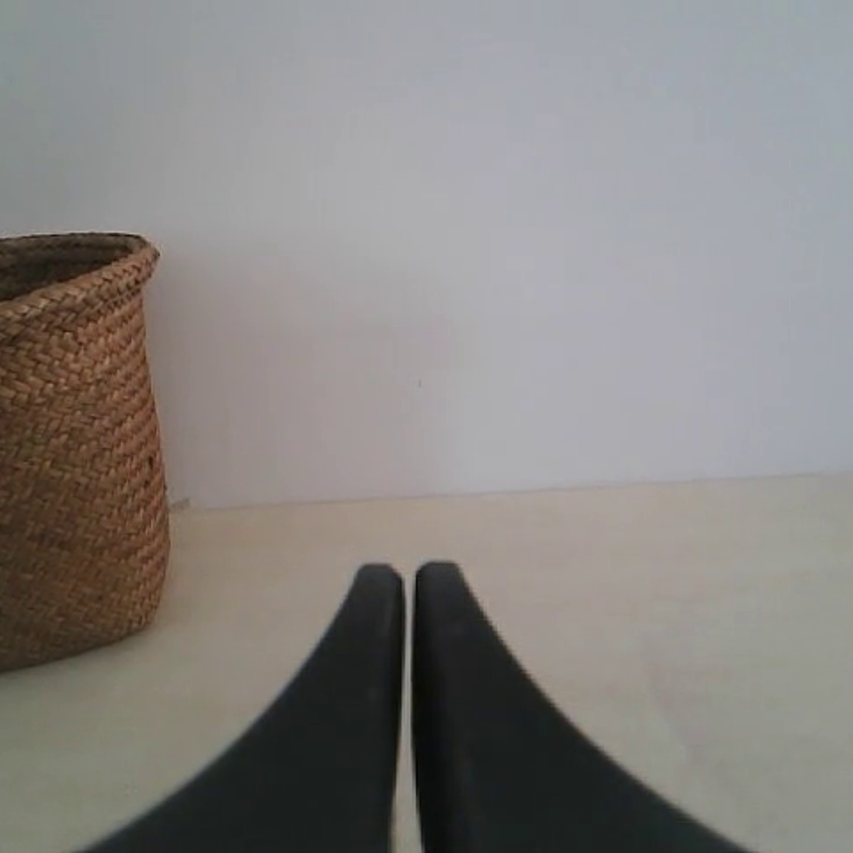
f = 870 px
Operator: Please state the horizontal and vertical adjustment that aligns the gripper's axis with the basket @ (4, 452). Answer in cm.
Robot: 21.9 centimeters to the left / 12.8 centimeters down
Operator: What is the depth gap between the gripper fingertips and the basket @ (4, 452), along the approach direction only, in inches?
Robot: about 13.2 inches
